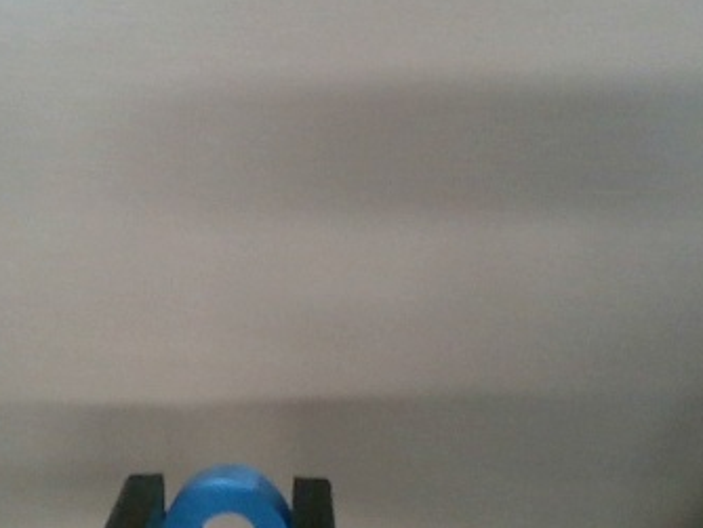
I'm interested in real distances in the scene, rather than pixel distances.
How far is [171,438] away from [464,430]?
0.076 meters

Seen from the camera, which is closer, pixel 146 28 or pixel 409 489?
pixel 146 28

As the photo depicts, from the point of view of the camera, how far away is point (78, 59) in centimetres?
18.3

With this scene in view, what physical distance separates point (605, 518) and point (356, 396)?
0.075 meters

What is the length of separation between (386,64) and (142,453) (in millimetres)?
117

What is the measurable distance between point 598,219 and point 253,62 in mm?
91

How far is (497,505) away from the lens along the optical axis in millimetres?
221

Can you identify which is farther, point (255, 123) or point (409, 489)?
point (409, 489)

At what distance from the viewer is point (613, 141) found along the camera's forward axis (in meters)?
0.197

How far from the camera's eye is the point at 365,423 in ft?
0.697

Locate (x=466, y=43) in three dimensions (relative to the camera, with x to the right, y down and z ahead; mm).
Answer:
(26, -51, 188)

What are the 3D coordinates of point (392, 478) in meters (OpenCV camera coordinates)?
(0.010, 0.056, 0.217)

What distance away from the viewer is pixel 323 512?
0.144 metres

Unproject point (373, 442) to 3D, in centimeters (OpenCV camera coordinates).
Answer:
(0.5, 4.6, 21.4)

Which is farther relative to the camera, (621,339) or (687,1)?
(621,339)

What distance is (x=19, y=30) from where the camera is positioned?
0.589 feet

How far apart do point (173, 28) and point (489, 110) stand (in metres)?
0.076

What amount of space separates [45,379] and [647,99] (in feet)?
0.532

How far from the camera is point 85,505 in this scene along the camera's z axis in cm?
21.4

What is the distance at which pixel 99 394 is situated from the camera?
8.08 inches

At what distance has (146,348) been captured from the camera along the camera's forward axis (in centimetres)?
20.3
